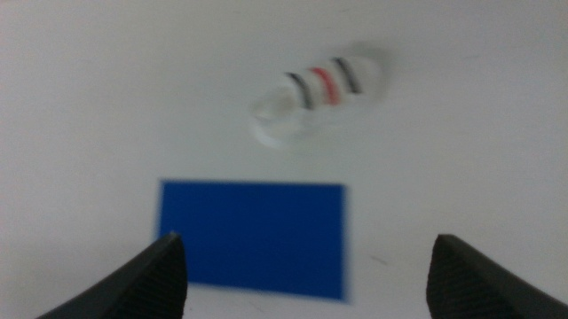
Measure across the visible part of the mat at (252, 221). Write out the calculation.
True size ≈ 10.1 cm
Edge pixels: (251, 290), (254, 183)
Size in pixels = √((254 - 251)² + (290 - 183)²) = 107 px
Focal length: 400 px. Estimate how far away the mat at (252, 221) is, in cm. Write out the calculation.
Depth = focal length × true size / size in pixels = 400 × 10.1 / 107 = 37.8 cm
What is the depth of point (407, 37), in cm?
38.4
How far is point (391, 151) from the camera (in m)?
0.362
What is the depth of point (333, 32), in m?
0.411
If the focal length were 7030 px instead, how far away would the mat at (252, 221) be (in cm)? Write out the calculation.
Depth = focal length × true size / size in pixels = 7030 × 10.1 / 107 = 663.6 cm
